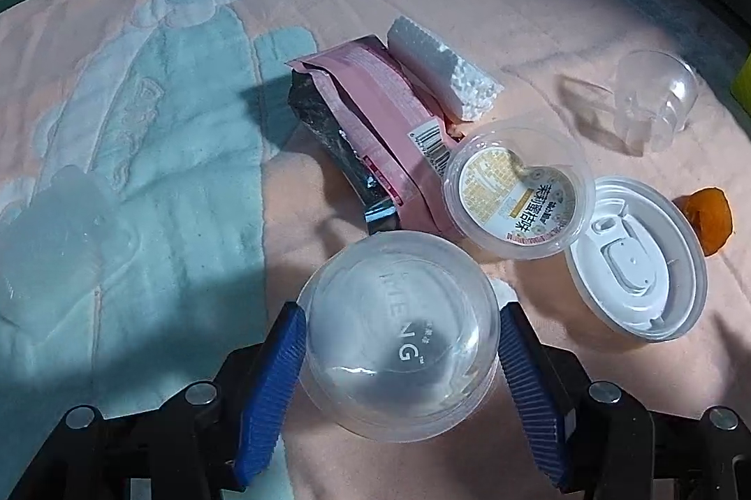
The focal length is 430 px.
Seen in the photo, is the white round lid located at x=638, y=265 positioned left or right of the white foam block located at x=467, y=92?
Answer: right
In the image, to move the white foam block located at x=467, y=92 to the white round lid, is the direction down or up?
Answer: down
